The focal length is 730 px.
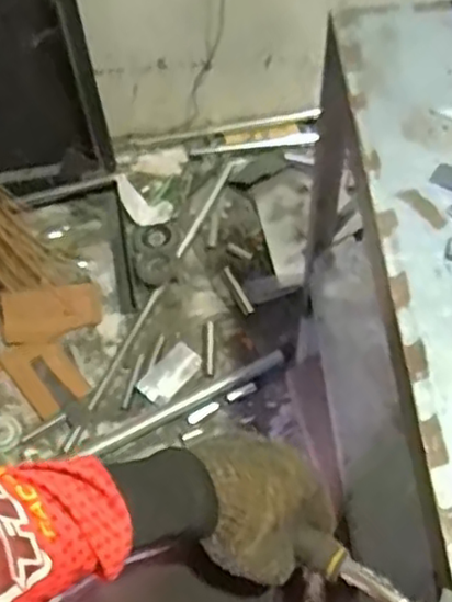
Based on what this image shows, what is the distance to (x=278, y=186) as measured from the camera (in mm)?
1301

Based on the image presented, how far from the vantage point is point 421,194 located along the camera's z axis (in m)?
0.639

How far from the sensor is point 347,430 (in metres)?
0.947

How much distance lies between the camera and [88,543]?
1.288ft

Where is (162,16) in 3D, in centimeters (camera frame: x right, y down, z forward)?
(-9.8, -44.1, 119.0)

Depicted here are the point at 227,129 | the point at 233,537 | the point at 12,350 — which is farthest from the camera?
the point at 227,129

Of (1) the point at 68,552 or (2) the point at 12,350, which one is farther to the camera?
(2) the point at 12,350

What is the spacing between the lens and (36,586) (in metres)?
0.378

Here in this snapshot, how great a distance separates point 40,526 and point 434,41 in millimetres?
598

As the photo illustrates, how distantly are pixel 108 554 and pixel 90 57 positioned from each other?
98.9 centimetres

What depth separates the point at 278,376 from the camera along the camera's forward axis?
1.106 metres

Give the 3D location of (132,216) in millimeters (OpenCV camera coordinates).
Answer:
(-161, -143, 1280)

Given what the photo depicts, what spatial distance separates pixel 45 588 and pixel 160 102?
1049 mm

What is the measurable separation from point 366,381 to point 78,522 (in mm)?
643

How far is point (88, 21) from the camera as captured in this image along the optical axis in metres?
1.180

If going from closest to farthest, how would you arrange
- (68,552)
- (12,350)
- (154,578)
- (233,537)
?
1. (68,552)
2. (233,537)
3. (154,578)
4. (12,350)

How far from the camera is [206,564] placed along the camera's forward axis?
1.705 feet

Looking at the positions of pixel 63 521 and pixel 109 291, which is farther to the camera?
pixel 109 291

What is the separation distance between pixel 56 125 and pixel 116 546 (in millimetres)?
947

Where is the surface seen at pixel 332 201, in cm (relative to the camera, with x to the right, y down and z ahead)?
(14.6, -13.4, 100.4)

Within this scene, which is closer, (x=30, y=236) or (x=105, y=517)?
(x=105, y=517)

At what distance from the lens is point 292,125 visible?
1367 mm

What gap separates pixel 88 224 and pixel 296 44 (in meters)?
0.458
